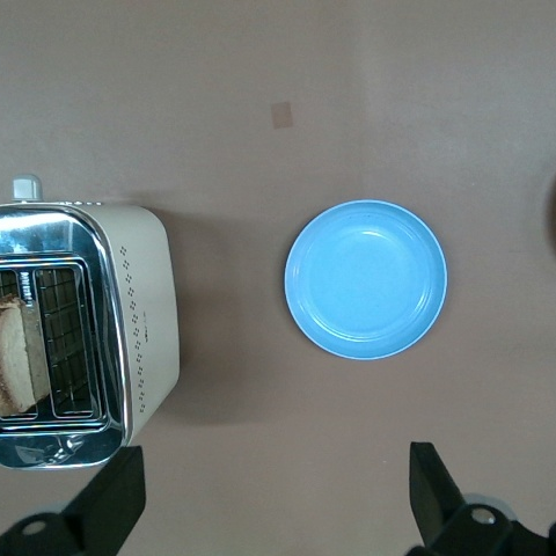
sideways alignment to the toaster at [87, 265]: Left by 0.183 m.
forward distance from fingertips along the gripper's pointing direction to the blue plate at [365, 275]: 0.407 m.
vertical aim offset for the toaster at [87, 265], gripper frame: Up by 0.057 m.
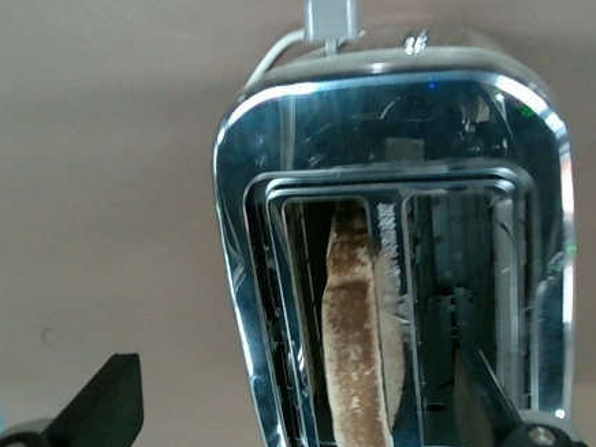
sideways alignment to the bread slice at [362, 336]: Right by 0.021 m.
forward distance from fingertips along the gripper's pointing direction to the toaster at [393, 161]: 0.052 m.
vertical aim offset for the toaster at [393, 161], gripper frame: Up by 0.058 m.
